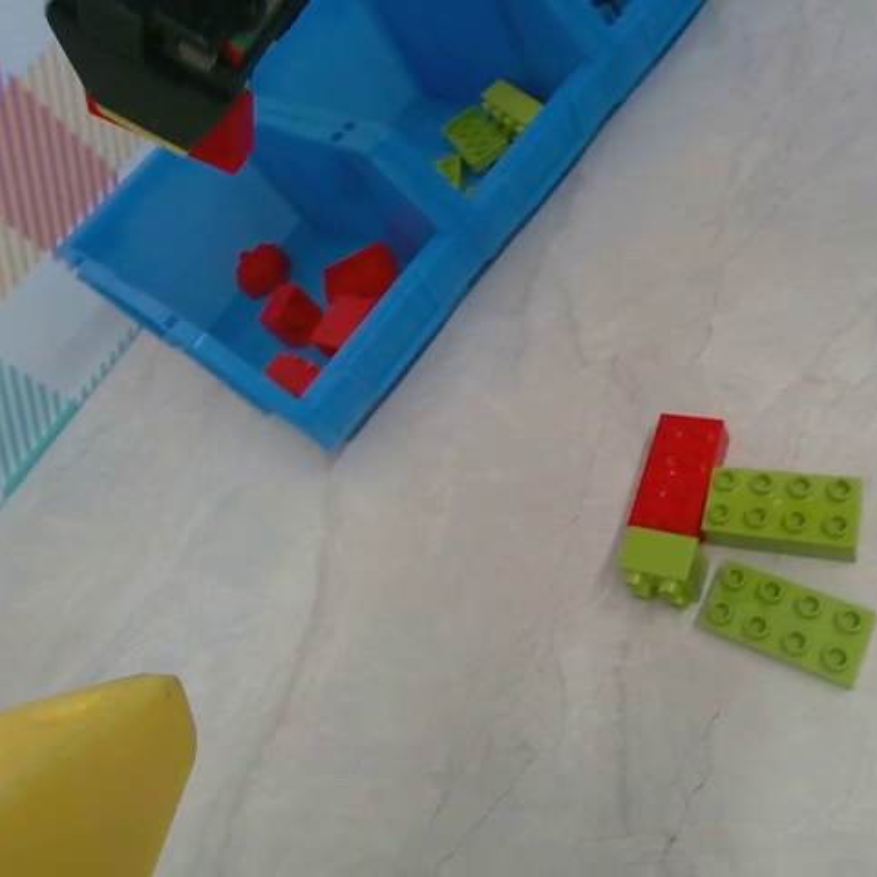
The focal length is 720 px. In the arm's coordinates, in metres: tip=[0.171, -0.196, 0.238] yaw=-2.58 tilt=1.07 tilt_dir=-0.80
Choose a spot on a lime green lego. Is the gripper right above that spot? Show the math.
Lime green lego: pixel (815, 631)
Going straight down, the gripper lands at: (758, 836)
Error right in the image ≈ 0.035 m
Error up in the image ≈ 0.071 m
Image right, in the arm's axes = (cos(yaw), sin(yaw)) = (cos(-2.58), sin(-2.58)) = (-0.846, -0.533)
Image up, in the arm's axes = (-sin(yaw), cos(yaw)) = (0.533, -0.846)
Move = error right * image right + error up * image up = 0.035 * (-0.846, -0.533) + 0.071 * (0.533, -0.846) = (0.008, -0.079) m
Goal = tip + move = (0.171, -0.196) + (0.008, -0.079) = (0.179, -0.275) m
Distance to move = sqrt(0.008^2 + (-0.079)^2) = 0.079 m
Lined up (within 0.02 m)? 0.079 >= 0.02, so no
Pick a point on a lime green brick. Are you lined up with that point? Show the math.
Lime green brick: pixel (665, 565)
Going straight down, the gripper lands at: (758, 836)
Error right in the image ≈ -0.018 m
Error up in the image ≈ 0.099 m
Image right, in the arm's axes = (cos(yaw), sin(yaw)) = (cos(-2.58), sin(-2.58)) = (-0.846, -0.533)
Image up, in the arm's axes = (-sin(yaw), cos(yaw)) = (0.533, -0.846)
Move = error right * image right + error up * image up = -0.018 * (-0.846, -0.533) + 0.099 * (0.533, -0.846) = (0.068, -0.074) m
Goal = tip + move = (0.171, -0.196) + (0.068, -0.074) = (0.239, -0.270) m
Distance to move = sqrt(0.068^2 + (-0.074)^2) = 0.100 m
Lined up (within 0.02 m)? 0.100 >= 0.02, so no
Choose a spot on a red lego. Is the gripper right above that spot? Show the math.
Red lego: pixel (689, 446)
Going straight down, the gripper lands at: (758, 836)
Error right in the image ≈ -0.003 m
Error up in the image ≈ 0.160 m
Image right, in the arm's axes = (cos(yaw), sin(yaw)) = (cos(-2.58), sin(-2.58)) = (-0.846, -0.533)
Image up, in the arm's axes = (-sin(yaw), cos(yaw)) = (0.533, -0.846)
Move = error right * image right + error up * image up = -0.003 * (-0.846, -0.533) + 0.160 * (0.533, -0.846) = (0.088, -0.134) m
Goal = tip + move = (0.171, -0.196) + (0.088, -0.134) = (0.259, -0.330) m
Distance to move = sqrt(0.088^2 + (-0.134)^2) = 0.160 m
Lined up (within 0.02 m)? 0.160 >= 0.02, so no
